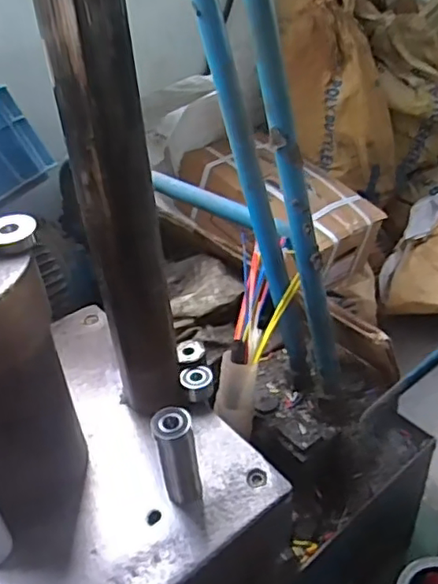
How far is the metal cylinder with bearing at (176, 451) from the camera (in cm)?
55.0
